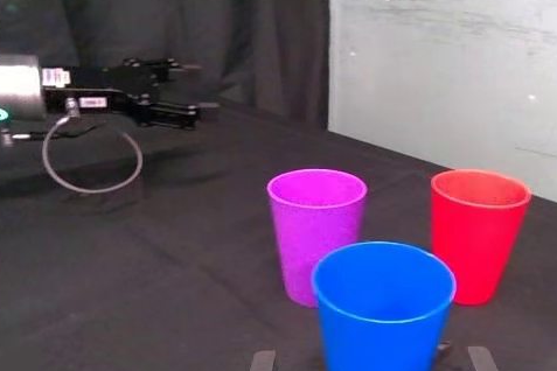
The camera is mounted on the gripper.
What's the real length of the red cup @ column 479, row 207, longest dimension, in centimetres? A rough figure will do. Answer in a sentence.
Lengthwise, the red cup @ column 479, row 207 comes in at around 10 centimetres.

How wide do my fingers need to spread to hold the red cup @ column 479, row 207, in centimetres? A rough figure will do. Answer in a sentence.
Side to side, the width of the red cup @ column 479, row 207 is about 5 centimetres.

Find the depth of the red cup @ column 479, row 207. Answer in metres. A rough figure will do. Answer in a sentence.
In camera coordinates, the red cup @ column 479, row 207 has a depth of 0.28 metres.

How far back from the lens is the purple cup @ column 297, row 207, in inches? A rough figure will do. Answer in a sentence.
Seen from the camera, the purple cup @ column 297, row 207 lies at a depth of 11 inches.

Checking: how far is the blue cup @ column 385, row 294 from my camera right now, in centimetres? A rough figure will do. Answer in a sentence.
In camera coordinates, the blue cup @ column 385, row 294 has a depth of 25 centimetres.

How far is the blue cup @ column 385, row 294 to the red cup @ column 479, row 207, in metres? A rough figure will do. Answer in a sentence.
A straight line from the blue cup @ column 385, row 294 to the red cup @ column 479, row 207 would be 0.08 metres long.

